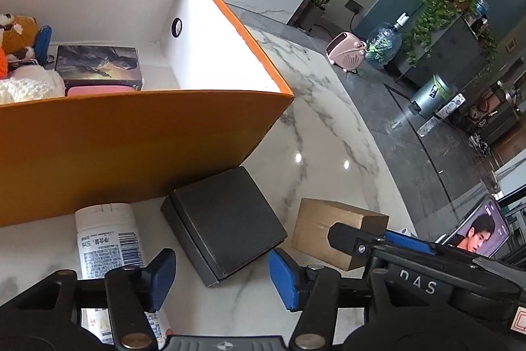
1. Find the real distance, not the image one, between the dark grey box at x=222, y=221 and the white bottle at x=105, y=228. Use centimeters.
Roughly 7.7 cm
2. Hey, how wide's the dark grey box? Use centimeters.
Roughly 7.2 cm
3. Figure out whether the white bottle at x=105, y=228 or the dark grey box is nearer the camera.
The white bottle
